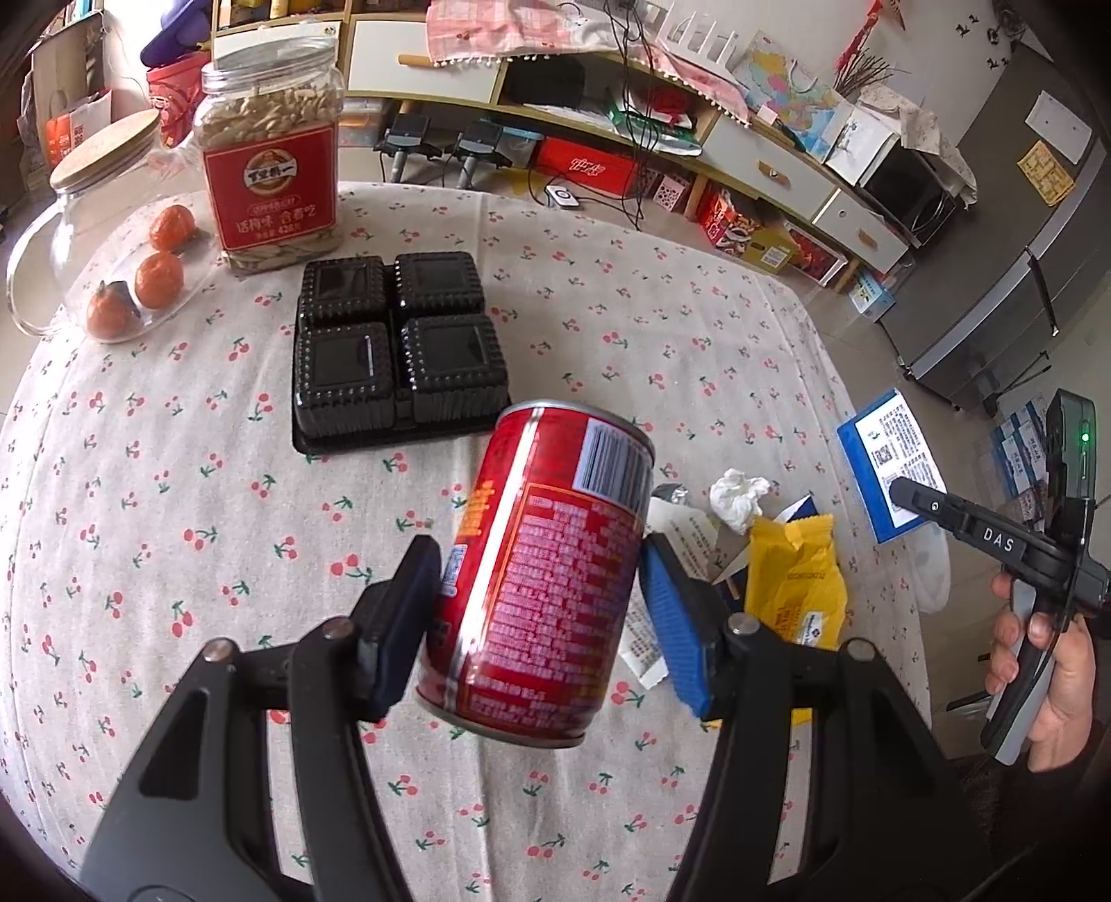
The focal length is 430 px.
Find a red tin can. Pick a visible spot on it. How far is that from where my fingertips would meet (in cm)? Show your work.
Where the fingertips would meet: at (536, 547), depth ≈ 13.1 cm
Red tin can: at (541, 562), depth ≈ 9.0 cm
Ahead = object depth − fingertip depth = 9.0 − 13.1 = -4.1 cm
Right of the fingertips ≈ 0.1 cm
Down from the fingertips ≈ -0.8 cm
Straight-line distance = √(ahead² + right² + down²) = √((-4.1)² + 0.1² + (-0.8)²) = 4.2 cm
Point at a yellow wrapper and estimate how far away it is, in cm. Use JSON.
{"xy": [796, 593], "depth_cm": 17.0}
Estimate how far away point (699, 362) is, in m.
0.302
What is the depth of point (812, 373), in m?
0.348
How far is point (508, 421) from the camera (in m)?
0.110
